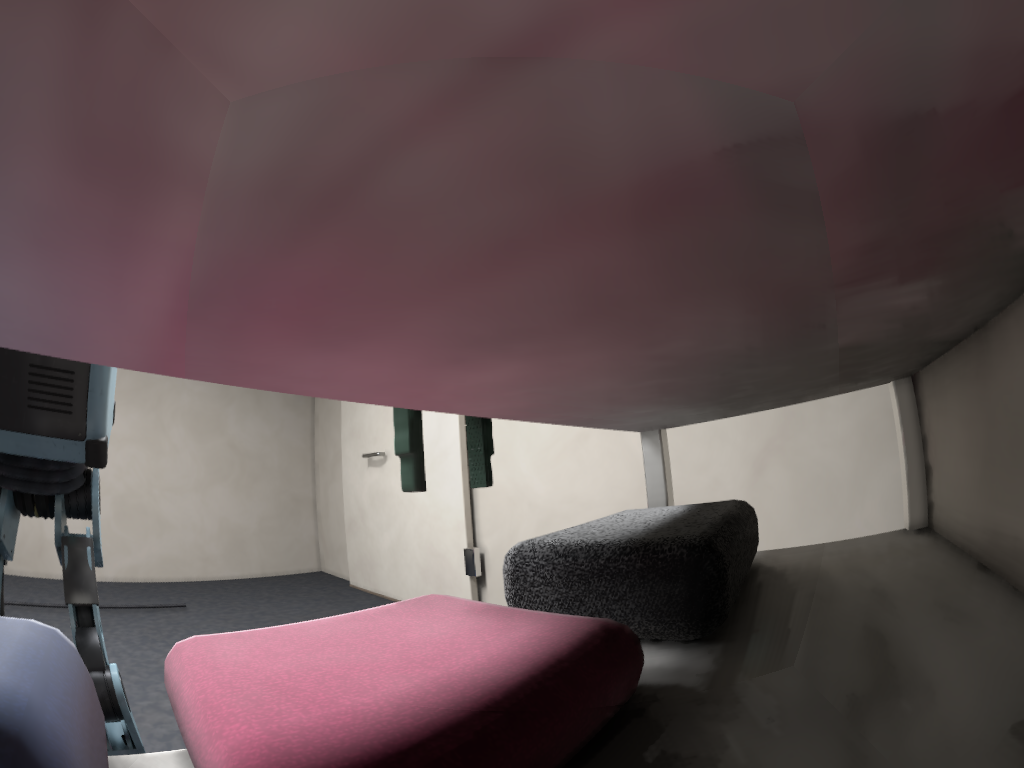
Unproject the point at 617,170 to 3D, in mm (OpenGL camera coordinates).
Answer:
(21, 41, -72)

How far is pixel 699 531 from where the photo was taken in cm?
30.7

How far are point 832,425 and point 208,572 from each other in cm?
405.0

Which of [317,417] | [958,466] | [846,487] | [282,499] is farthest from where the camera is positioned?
[317,417]

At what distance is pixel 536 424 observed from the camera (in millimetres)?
2039

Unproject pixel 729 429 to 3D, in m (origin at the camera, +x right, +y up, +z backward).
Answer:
(0.842, -0.176, -1.458)

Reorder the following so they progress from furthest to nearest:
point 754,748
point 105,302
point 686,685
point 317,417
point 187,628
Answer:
point 317,417 → point 187,628 → point 686,685 → point 754,748 → point 105,302

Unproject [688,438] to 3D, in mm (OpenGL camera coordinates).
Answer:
(707, -218, -1560)

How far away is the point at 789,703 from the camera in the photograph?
0.145 meters

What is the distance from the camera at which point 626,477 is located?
1.706m

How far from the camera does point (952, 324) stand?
169mm

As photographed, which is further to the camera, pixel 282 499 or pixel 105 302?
pixel 282 499

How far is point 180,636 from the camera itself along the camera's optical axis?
52.02 inches

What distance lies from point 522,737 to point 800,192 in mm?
193

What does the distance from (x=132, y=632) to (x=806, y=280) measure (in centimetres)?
258.2

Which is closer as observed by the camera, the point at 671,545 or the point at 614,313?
the point at 614,313

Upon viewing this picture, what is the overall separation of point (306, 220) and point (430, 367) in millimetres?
121

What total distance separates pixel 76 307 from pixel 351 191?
11.6 centimetres

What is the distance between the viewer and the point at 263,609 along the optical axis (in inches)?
78.77

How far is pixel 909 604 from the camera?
0.187 m

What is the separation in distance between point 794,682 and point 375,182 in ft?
1.009

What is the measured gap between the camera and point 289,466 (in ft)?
10.875

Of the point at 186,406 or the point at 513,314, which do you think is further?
the point at 186,406
